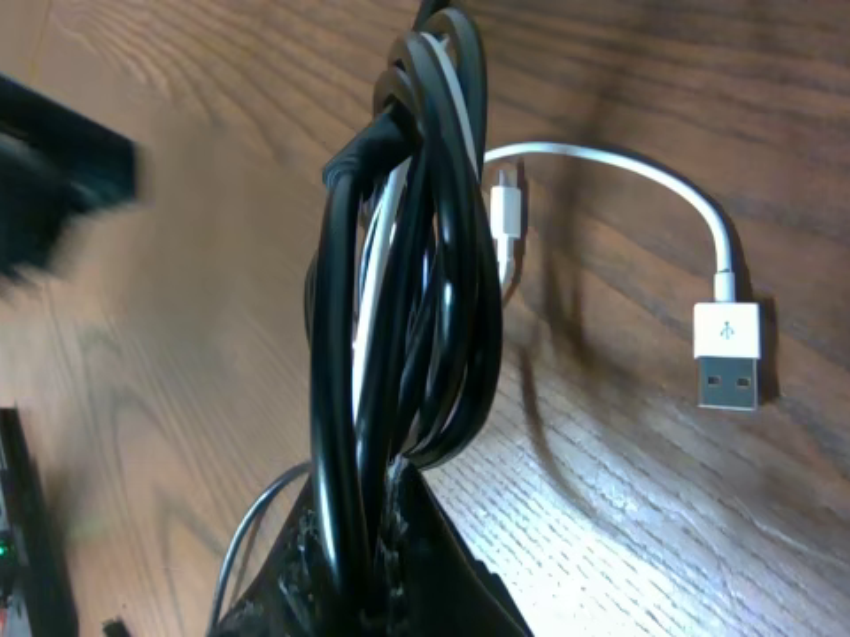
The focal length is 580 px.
The length of the plug @ x=726, y=321 is about 1.0 inches.
